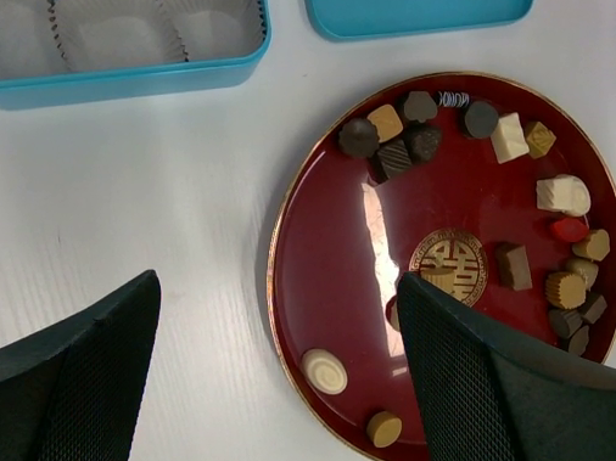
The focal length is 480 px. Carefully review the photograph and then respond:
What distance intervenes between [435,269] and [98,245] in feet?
0.82

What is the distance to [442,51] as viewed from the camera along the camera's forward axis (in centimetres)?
37.4

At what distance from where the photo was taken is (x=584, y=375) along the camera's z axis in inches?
2.89

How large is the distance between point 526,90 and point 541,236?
121 millimetres

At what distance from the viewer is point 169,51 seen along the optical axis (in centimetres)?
30.9

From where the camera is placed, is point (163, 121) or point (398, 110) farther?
point (398, 110)

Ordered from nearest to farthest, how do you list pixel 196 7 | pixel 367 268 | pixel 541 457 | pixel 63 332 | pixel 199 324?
pixel 541 457, pixel 63 332, pixel 196 7, pixel 199 324, pixel 367 268

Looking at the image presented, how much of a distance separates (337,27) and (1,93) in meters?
0.23

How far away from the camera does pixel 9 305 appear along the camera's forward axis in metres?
0.30

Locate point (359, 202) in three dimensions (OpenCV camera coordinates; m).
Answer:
(0.038, -0.021, 0.358)

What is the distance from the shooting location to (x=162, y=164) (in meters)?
0.32

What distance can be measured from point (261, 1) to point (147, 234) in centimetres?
16.8

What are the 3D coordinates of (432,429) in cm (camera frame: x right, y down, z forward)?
(3.0, 4.8, 11.7)

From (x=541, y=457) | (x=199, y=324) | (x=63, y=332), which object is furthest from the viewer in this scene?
(x=199, y=324)

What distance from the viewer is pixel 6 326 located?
30.3 cm

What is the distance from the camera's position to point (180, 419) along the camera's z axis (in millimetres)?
337

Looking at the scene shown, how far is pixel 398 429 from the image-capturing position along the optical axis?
364mm

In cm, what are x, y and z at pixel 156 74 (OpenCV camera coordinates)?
(-8.8, -9.1, 27.3)

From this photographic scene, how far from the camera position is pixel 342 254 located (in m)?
0.36

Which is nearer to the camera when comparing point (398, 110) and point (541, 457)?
point (541, 457)

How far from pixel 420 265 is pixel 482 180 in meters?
0.09

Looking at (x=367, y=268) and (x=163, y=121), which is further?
(x=367, y=268)

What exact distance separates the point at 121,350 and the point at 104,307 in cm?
1.1
